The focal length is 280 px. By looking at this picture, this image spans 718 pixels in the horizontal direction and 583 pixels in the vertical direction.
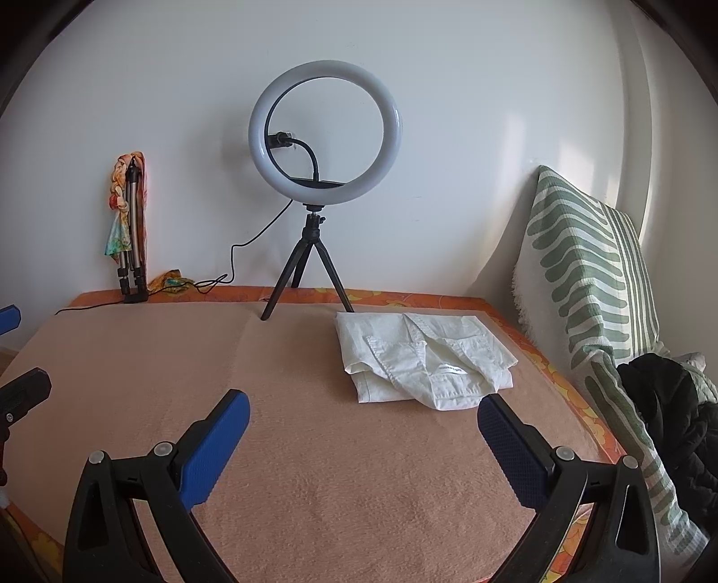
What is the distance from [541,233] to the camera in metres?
0.570

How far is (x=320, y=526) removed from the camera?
189mm

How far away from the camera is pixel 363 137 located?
0.493m

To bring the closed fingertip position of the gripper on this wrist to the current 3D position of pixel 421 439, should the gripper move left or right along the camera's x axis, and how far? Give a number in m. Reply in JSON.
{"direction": "right", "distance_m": 0.069}

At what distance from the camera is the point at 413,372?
347 mm

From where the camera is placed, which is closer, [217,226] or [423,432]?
[423,432]

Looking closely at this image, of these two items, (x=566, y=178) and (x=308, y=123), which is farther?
(x=566, y=178)

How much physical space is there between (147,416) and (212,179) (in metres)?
0.470

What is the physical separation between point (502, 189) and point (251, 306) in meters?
0.654

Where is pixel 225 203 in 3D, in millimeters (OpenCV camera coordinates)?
(-291, -227, 508)

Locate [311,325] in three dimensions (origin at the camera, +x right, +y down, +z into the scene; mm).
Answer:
(-90, 28, 490)

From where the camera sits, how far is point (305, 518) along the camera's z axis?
0.638 ft

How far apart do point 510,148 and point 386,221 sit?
0.389 meters

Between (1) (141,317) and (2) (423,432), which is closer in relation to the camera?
(2) (423,432)

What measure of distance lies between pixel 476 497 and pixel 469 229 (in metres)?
0.590

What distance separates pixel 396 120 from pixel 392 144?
39mm

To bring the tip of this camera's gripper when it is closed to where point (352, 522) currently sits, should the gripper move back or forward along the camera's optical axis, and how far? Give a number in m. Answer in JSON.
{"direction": "forward", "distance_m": 0.068}

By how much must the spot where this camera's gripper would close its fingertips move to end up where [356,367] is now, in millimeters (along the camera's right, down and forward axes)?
(-8, 37, 214)

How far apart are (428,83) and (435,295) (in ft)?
1.740

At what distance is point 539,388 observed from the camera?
15.59 inches

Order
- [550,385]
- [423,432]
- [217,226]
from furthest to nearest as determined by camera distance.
[217,226] > [550,385] > [423,432]

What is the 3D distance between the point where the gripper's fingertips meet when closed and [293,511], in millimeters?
176

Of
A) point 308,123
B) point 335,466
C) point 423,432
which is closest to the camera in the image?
point 335,466

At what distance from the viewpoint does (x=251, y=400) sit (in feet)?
1.029

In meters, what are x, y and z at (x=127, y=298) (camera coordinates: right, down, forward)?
(-0.540, -0.027, 0.468)

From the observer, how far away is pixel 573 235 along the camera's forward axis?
0.498m

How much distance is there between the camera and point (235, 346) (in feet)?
1.330
